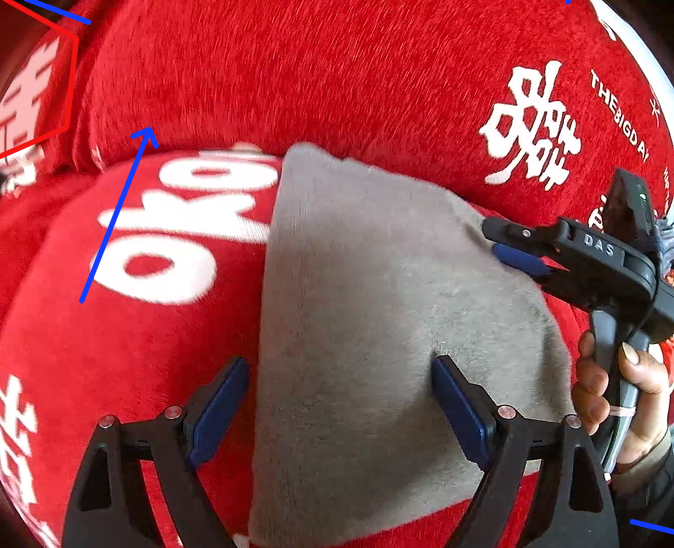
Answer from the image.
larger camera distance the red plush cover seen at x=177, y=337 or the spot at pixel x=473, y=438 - the red plush cover seen at x=177, y=337
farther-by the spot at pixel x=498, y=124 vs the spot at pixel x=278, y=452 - 5 in
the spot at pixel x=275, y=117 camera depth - 8 in
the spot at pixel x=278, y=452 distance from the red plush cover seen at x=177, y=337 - 4 in
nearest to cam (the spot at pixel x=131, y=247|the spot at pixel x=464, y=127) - the spot at pixel x=131, y=247
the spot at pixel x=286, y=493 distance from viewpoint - 3 in
